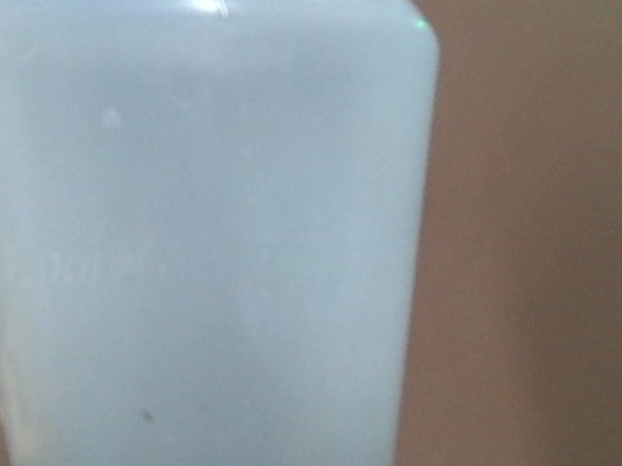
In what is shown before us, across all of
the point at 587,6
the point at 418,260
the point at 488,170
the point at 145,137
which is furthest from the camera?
the point at 587,6

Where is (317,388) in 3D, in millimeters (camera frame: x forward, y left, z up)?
(98, -1, -22)

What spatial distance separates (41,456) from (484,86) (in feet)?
1.073

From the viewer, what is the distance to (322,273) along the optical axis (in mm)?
97

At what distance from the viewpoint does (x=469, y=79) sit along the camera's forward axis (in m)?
0.369

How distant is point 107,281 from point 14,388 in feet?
0.082

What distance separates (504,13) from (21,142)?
349 mm

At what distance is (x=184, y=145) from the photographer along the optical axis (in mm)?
85

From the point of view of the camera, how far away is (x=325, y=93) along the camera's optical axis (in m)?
0.095

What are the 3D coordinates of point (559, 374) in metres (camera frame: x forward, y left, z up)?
(0.379, -0.136, -0.078)

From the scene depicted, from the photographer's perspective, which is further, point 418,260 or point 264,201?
point 418,260

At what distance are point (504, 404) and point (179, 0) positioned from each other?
0.323 meters

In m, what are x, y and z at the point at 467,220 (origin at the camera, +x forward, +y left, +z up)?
(0.360, -0.082, 0.007)

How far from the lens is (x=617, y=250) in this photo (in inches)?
16.01

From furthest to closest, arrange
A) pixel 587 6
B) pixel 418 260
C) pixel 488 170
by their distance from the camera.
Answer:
1. pixel 587 6
2. pixel 488 170
3. pixel 418 260

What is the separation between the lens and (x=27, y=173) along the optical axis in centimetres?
8.9

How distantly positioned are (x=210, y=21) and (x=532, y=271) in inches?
12.78

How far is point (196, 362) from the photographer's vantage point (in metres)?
0.091

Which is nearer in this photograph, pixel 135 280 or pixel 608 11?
pixel 135 280

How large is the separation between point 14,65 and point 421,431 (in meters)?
0.293

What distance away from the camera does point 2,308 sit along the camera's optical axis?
0.097 meters

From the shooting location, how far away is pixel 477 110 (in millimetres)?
370

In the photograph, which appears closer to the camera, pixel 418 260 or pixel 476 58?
pixel 418 260
